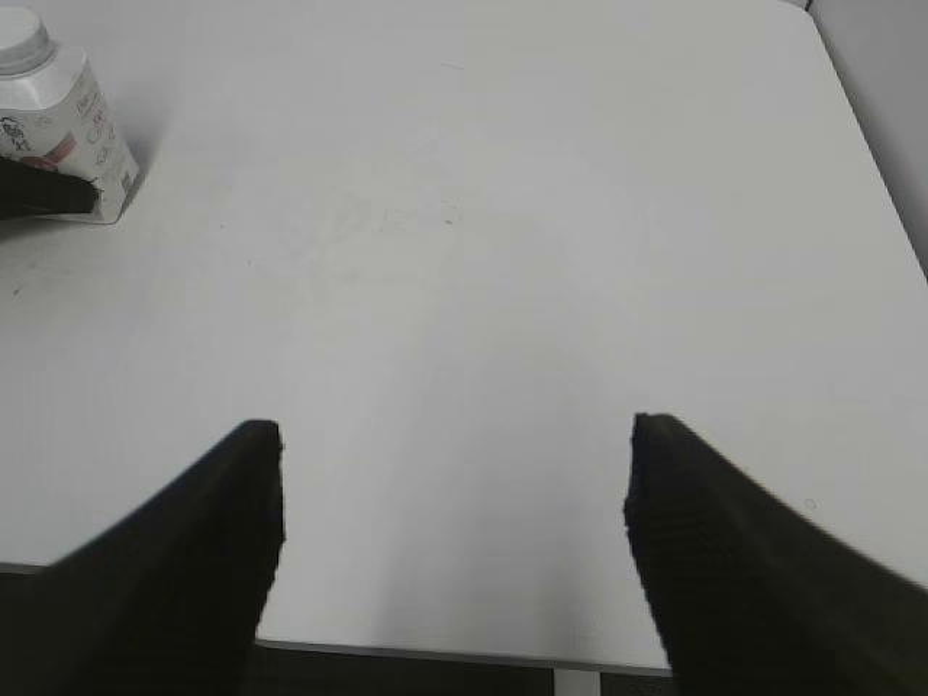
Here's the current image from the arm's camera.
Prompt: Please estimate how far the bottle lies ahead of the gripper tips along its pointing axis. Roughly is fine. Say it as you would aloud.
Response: thirty centimetres

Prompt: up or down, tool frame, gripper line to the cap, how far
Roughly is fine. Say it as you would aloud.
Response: up: five centimetres

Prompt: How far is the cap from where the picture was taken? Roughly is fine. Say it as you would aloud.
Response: thirty-six centimetres

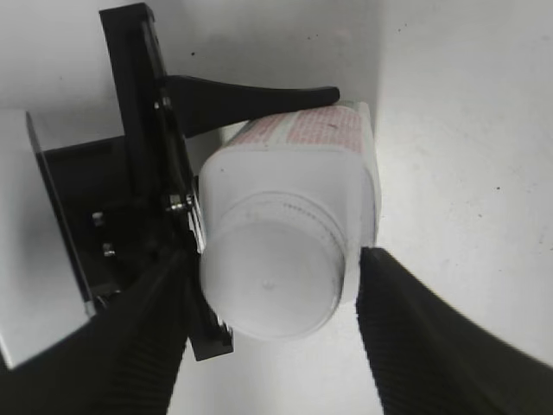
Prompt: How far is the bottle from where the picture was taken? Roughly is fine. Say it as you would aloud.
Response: twelve centimetres

